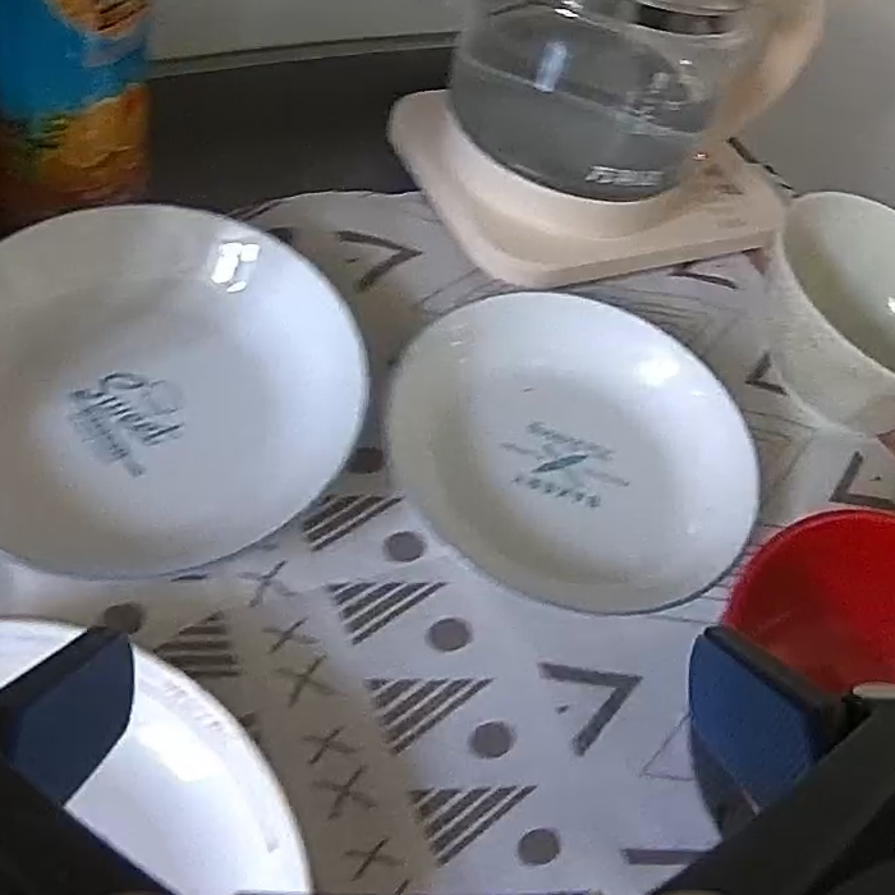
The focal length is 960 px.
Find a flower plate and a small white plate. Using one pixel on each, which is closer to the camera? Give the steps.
Flower plate: at (196, 786), depth ≈ 29.8 cm
Small white plate: at (573, 446), depth ≈ 43.3 cm
Comparison: 29.8 < 43.3
Answer: flower plate
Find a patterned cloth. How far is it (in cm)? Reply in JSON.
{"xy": [425, 685], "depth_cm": 35.1}
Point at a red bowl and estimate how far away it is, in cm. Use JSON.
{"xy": [885, 620], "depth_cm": 35.8}
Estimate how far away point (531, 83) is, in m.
0.435
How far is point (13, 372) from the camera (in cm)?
39.9
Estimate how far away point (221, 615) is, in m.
0.353
